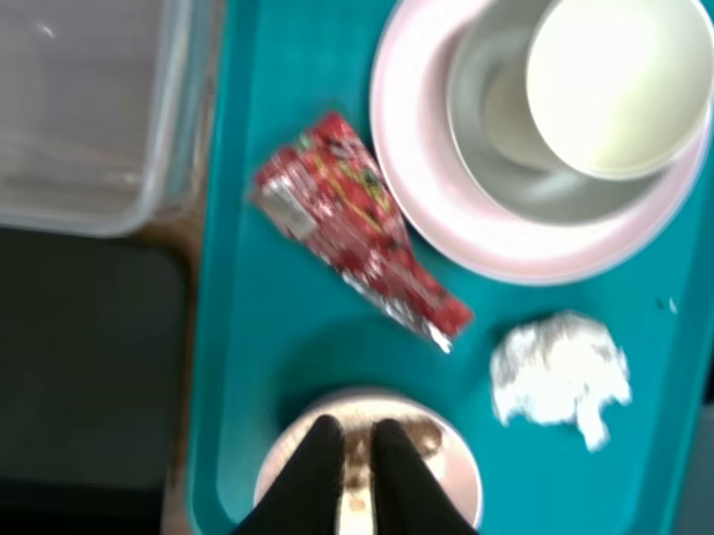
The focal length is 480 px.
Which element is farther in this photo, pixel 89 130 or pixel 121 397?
pixel 121 397

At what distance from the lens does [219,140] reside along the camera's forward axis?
25.5cm

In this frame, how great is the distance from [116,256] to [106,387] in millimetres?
78

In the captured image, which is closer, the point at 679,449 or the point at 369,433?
the point at 369,433

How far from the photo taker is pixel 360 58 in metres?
0.27

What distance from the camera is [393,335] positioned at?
28.9cm

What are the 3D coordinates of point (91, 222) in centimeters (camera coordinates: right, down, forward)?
(-9.4, -1.6, 17.1)

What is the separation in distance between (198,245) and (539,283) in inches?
7.89

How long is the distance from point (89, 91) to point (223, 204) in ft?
0.30

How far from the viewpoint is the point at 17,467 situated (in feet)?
0.94

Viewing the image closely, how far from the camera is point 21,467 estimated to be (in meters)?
0.29

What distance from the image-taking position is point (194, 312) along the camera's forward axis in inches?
11.02

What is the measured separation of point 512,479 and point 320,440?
271 mm

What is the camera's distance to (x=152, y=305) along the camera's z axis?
276 millimetres

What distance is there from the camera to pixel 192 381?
0.28m

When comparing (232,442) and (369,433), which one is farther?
(232,442)

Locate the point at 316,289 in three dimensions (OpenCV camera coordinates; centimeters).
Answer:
(-2.4, 1.3, 28.2)

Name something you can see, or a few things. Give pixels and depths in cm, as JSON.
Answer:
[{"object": "wrapper", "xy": [357, 238], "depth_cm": 26.1}, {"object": "food plate", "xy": [454, 461], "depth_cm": 26.7}]
